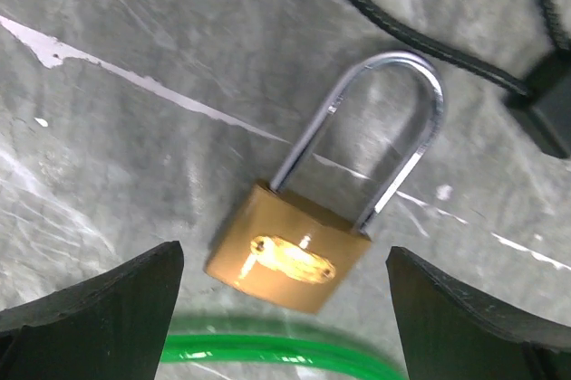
Operator: What's the camera depth reading for the small brass padlock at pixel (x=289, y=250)?
Robot: 158 mm
